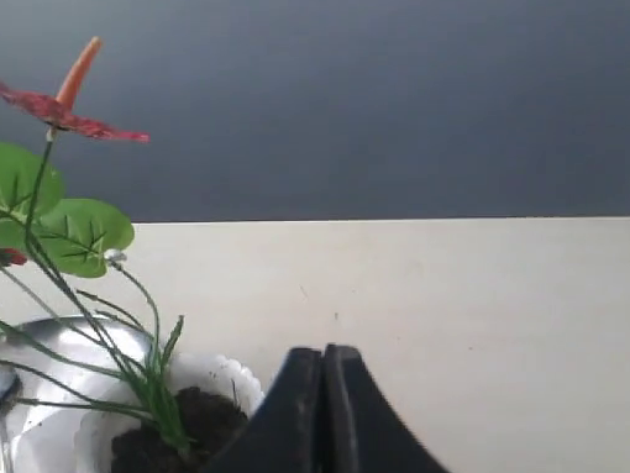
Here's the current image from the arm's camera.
The nearer to the camera, of point (155,199) and point (297,273), is point (297,273).
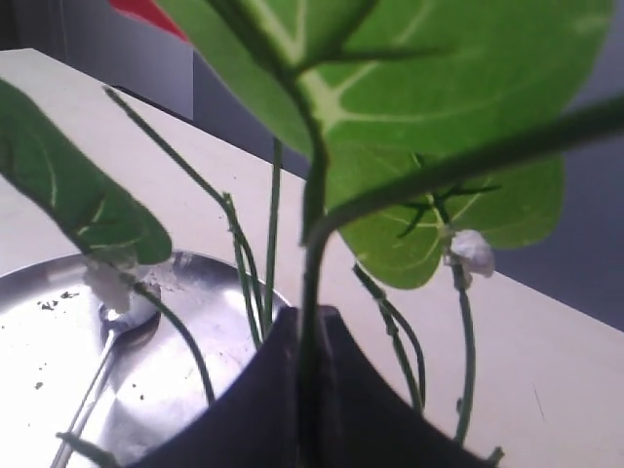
The nearer to the camera, of point (326,344) and point (37,437), is point (326,344).
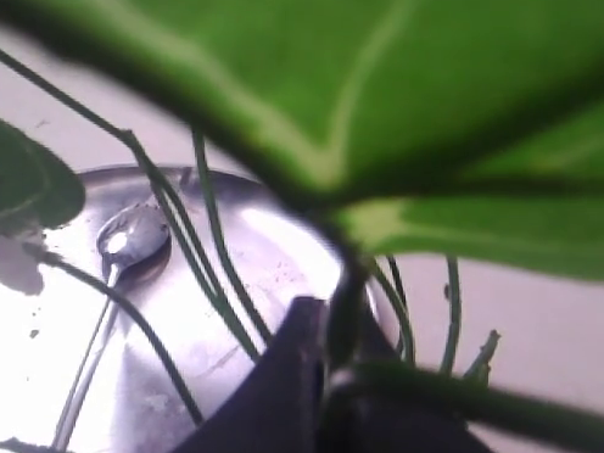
The nearer to the camera, of point (395,390) and point (336,309), is point (395,390).
